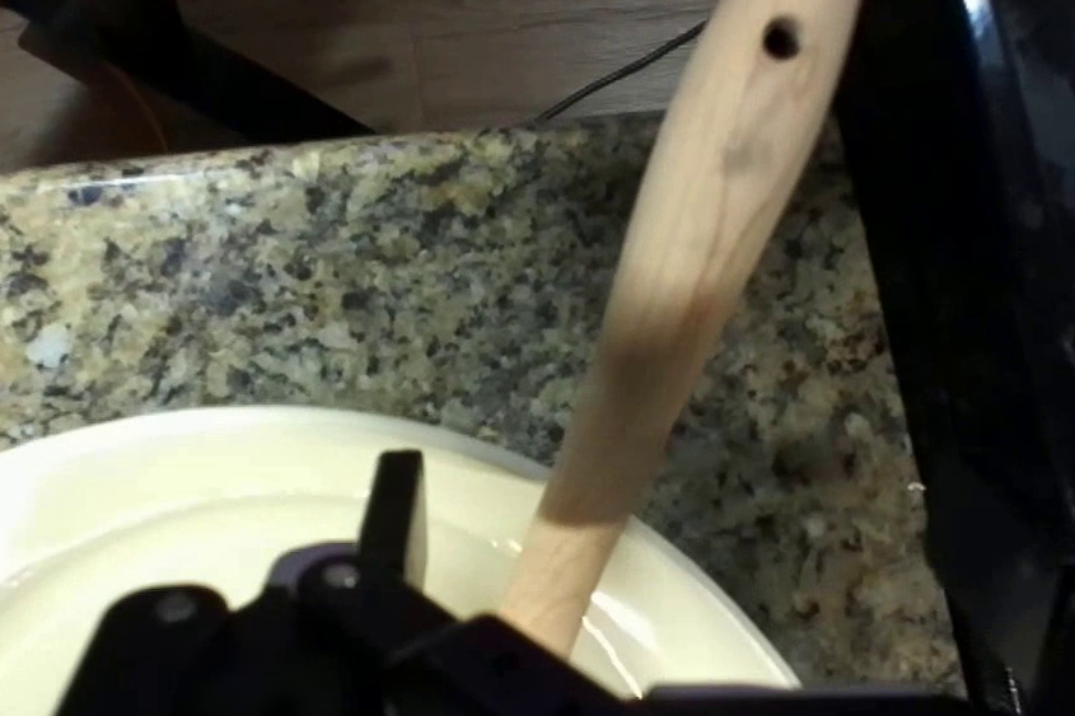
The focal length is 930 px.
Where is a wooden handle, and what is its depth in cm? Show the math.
Pixel: (743, 120)
Edges: (621, 258), (735, 305)
Size in the image = sqrt((735 - 621)**2 + (305 - 258)**2) = 123 px
Actual size ~ 1.9 cm
Distance from the camera = focal length * actual size / size in the image = 930 * 1.9 / 123 = 14.4 cm
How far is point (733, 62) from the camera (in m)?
0.134
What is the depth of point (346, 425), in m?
0.173
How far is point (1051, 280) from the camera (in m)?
0.262
